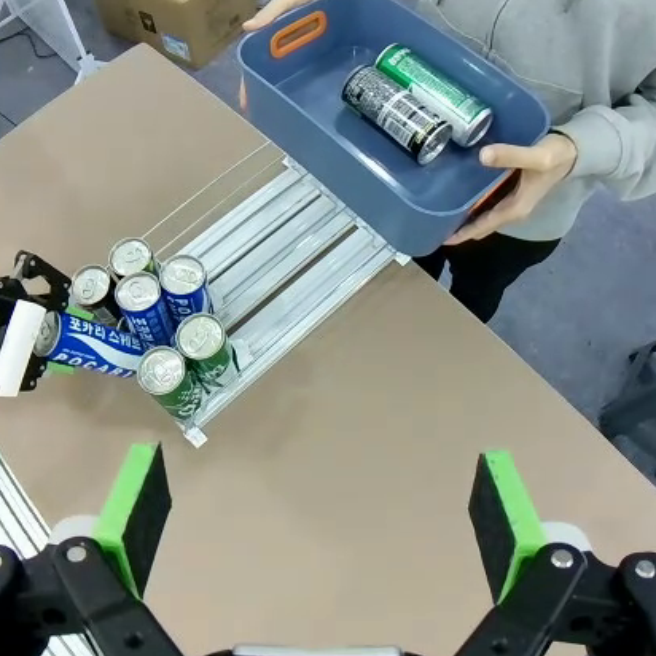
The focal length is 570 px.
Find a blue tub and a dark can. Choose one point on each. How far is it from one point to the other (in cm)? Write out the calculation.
Blue tub: pixel (298, 61), depth ~ 62.8 cm
Dark can: pixel (371, 93), depth ~ 56.9 cm
Difference in the image plane ~ 9.9 cm
Depth difference = 62.8 - 56.9 = 5.9 cm
Total distance = sqrt(difference in the image plane**2 + depth difference**2) = sqrt(9.9**2 + 5.9**2) = 11.5 cm
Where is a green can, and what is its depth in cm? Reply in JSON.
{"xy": [400, 64], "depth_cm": 56.5}
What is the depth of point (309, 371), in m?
0.71
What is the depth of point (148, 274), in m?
0.62
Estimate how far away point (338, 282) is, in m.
0.76
